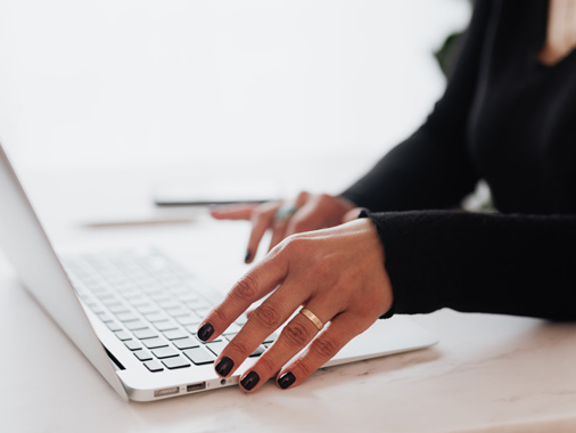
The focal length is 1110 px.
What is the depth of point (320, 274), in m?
0.764
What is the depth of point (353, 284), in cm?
77.4
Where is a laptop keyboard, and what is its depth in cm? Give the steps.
Position in the image: (150, 307)
Edge pixels: (68, 256), (260, 354)
Apparent span = √((260 - 68)² + (354 - 256)²) = 216 px
Physical span ≈ 17.0 cm
Distance = focal length · physical span / apparent span = 1110 · 17.0 / 216 = 87.4 cm
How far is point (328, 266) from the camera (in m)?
0.768
